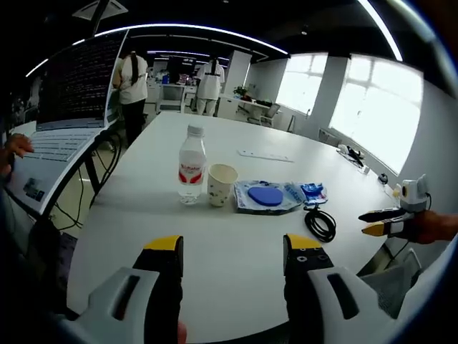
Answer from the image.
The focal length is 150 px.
Q1. How wide do my fingers need to spread to hold the bottle?
a. 49 millimetres b. 85 millimetres
A1. a.

Q2. Who's closer to the camera, the bottle or the paper cup?
a. the bottle b. the paper cup
A2. a.

Q3. teleop here, will the paper cup fit between the pads at 100 millimetres open?
a. Yes b. No
A3. a.

